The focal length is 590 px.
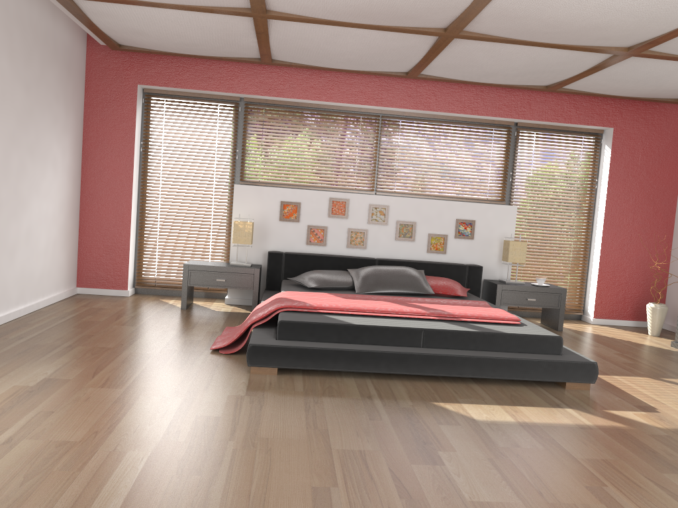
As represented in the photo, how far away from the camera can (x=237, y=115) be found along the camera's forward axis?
6.06 m

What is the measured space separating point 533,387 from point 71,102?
464 centimetres

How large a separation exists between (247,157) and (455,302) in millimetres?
2738

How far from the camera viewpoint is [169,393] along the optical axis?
3.06 meters

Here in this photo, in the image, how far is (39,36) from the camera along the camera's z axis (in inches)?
183

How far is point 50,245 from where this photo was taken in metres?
5.15

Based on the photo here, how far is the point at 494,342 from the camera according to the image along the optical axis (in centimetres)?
377

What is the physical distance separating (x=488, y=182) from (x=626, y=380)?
9.46ft

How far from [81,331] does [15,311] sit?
2.20 ft

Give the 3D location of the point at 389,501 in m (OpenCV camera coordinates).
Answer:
(0.18, 0.88, 2.08)

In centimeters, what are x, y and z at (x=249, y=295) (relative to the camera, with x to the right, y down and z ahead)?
(-90, 42, 591)

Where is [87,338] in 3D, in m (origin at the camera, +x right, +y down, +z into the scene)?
(-1.74, 0.59, 4.07)

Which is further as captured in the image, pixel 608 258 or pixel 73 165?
pixel 608 258

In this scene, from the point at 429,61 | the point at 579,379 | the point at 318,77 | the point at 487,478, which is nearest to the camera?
the point at 487,478

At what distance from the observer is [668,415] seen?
10.9 ft

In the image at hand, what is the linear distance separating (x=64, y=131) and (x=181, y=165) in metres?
1.15

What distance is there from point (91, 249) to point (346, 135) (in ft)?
9.30

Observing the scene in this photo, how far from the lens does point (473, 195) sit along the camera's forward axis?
629cm

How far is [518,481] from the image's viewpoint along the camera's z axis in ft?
7.62

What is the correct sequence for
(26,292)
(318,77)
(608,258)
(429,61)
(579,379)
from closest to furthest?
(579,379) → (26,292) → (429,61) → (318,77) → (608,258)

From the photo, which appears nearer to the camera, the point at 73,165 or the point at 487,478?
the point at 487,478

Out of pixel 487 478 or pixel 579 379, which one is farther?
pixel 579 379

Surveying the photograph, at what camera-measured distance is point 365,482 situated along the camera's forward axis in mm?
2213
